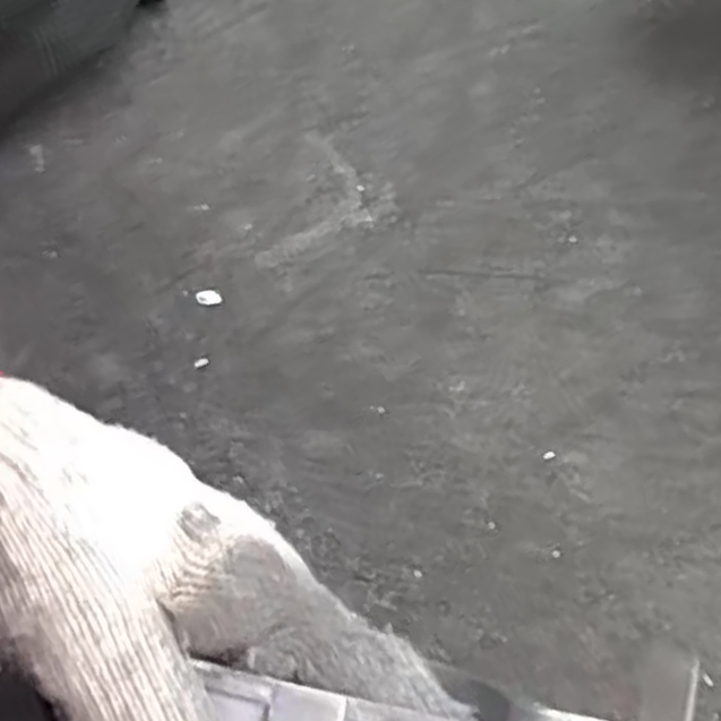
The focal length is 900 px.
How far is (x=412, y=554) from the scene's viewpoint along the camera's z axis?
1.250ft

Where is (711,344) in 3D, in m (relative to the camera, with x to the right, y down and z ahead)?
(0.156, -0.008, 0.420)

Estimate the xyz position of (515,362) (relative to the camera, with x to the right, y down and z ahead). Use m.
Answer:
(0.069, 0.000, 0.413)

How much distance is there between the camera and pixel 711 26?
1.606ft

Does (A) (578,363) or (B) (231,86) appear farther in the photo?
(B) (231,86)

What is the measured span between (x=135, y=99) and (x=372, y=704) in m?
0.354

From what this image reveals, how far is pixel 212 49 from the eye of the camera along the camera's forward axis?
0.472m

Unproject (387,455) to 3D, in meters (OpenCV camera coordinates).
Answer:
(0.011, 0.041, 0.395)

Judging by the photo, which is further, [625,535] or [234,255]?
[234,255]

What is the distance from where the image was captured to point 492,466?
395mm

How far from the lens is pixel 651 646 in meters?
0.372

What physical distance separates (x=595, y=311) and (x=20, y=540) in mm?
294

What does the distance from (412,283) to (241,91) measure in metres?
0.140

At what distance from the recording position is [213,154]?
448 mm

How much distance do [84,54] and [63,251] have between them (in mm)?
106

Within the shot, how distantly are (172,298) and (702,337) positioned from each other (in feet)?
0.801

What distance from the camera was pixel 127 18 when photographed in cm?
45.5

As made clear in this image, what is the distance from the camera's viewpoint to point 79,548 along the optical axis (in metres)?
0.206

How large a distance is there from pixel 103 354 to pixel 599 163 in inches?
10.25

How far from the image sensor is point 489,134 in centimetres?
45.8
